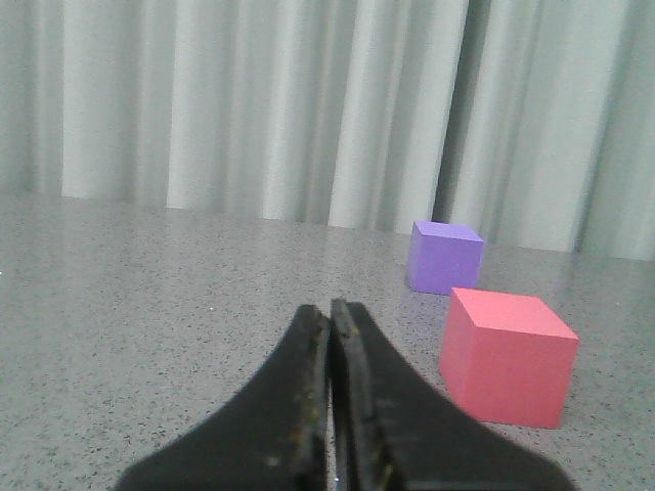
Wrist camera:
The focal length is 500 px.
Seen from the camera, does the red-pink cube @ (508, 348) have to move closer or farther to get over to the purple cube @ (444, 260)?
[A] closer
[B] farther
[B] farther
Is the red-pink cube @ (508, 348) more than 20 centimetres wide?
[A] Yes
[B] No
[B] No
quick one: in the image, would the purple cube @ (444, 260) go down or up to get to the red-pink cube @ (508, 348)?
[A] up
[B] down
[B] down
